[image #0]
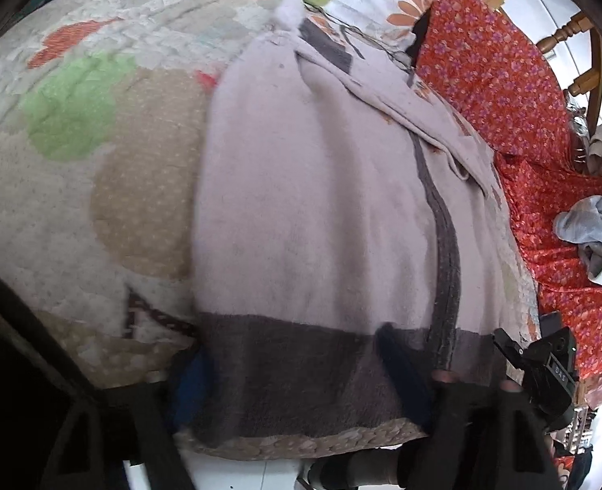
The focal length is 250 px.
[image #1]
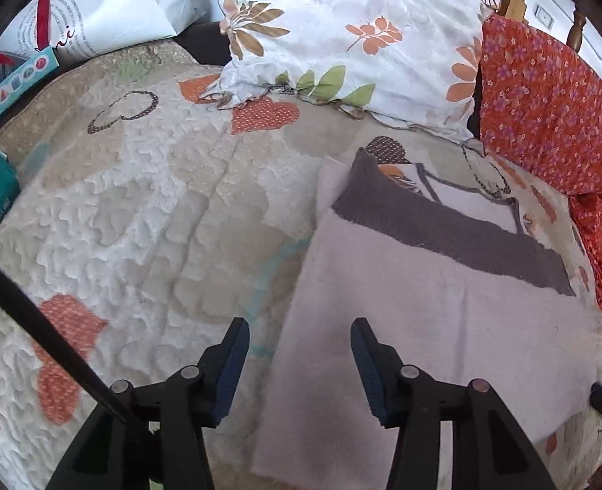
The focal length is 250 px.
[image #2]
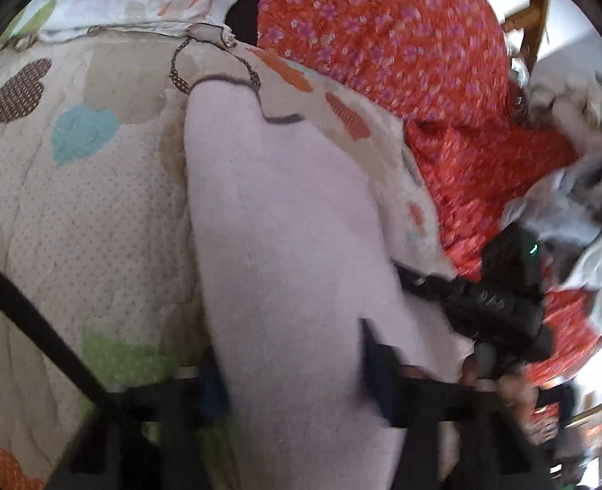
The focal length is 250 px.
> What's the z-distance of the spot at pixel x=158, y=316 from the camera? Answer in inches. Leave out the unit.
4.0
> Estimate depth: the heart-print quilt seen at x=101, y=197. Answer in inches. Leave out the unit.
4.0
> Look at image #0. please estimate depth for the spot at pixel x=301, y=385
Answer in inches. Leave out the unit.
4.3
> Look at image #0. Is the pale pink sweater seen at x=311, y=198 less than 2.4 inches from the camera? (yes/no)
no
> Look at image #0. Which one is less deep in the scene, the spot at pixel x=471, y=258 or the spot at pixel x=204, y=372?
spot at pixel x=204, y=372
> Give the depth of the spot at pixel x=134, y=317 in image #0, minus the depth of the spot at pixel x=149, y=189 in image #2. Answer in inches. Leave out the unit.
-1.1
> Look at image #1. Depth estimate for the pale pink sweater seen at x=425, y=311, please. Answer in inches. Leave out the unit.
5.6
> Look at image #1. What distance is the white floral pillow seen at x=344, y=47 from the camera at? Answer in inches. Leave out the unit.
9.9
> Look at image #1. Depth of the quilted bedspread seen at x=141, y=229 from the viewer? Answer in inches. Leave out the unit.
6.2
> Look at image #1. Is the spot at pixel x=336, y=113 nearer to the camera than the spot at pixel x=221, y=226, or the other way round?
spot at pixel x=221, y=226
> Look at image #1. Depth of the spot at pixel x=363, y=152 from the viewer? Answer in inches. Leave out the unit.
8.2
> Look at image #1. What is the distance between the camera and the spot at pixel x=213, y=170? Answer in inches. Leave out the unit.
8.1
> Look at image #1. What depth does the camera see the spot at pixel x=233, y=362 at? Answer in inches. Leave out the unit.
3.3
